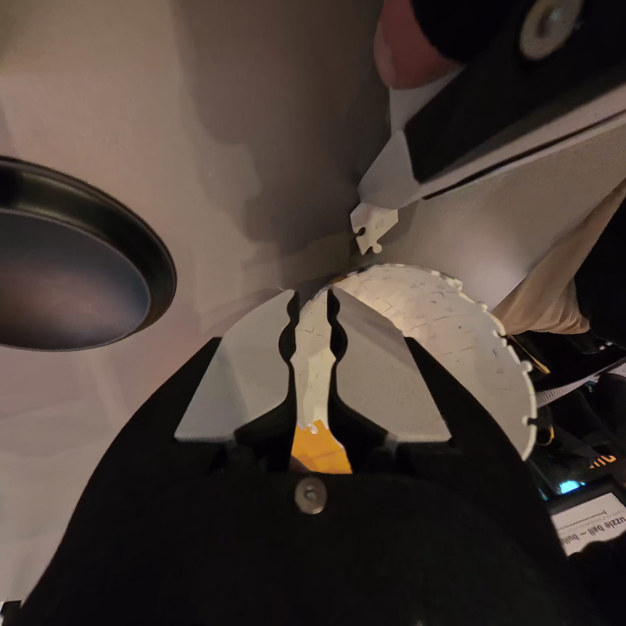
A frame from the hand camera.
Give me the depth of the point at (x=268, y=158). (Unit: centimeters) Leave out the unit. 10.6
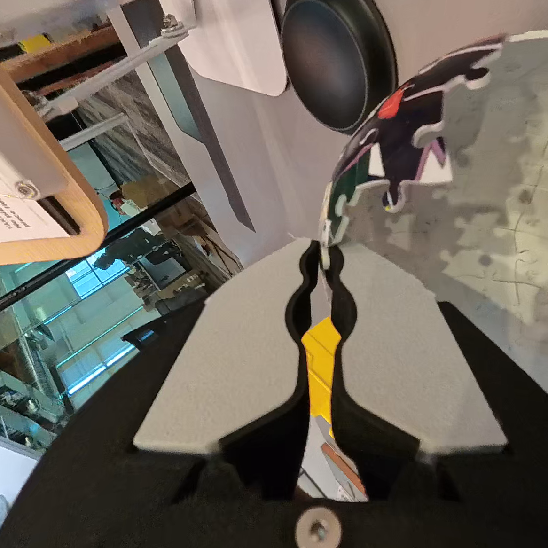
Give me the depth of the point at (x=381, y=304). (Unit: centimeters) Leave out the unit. 9.1
